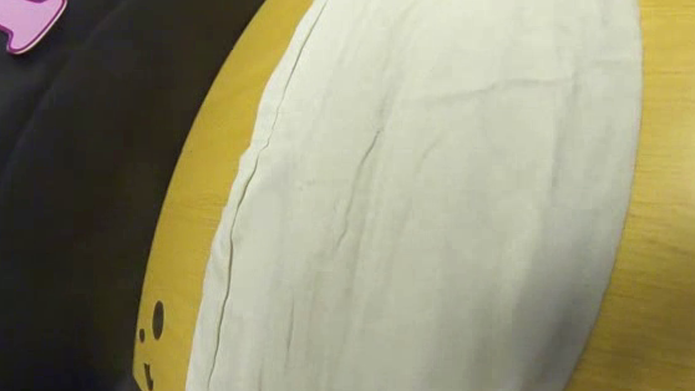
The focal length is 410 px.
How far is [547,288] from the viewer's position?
0.140 m

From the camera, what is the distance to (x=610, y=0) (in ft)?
0.534

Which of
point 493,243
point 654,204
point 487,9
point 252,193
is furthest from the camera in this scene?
point 252,193

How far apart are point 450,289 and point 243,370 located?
8.01 inches

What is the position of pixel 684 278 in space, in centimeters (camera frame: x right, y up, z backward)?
(12.1, -2.9, -10.3)

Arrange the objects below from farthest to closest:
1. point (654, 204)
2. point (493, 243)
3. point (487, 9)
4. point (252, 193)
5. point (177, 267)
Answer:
point (177, 267), point (252, 193), point (487, 9), point (493, 243), point (654, 204)

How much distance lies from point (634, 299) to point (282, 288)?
0.733 ft

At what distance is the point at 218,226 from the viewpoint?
0.393m

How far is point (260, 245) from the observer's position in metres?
0.314

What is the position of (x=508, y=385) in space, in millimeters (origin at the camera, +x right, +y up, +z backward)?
(64, -87, -135)

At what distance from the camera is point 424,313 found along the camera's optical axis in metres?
0.180

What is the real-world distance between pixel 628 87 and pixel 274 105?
0.316 metres

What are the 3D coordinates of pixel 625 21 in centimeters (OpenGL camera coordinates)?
(13.3, 11.3, -15.3)

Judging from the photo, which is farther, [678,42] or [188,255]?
[188,255]

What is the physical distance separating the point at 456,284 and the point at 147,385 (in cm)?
56.0

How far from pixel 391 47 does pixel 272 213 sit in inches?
6.72

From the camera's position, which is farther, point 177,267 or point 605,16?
point 177,267

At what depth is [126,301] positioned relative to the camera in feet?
1.916

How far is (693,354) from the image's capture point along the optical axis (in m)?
0.090

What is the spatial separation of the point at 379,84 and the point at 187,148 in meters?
0.464

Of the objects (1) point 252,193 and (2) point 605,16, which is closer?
(2) point 605,16

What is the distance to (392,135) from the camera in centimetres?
24.3

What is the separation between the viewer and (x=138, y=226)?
1.998ft
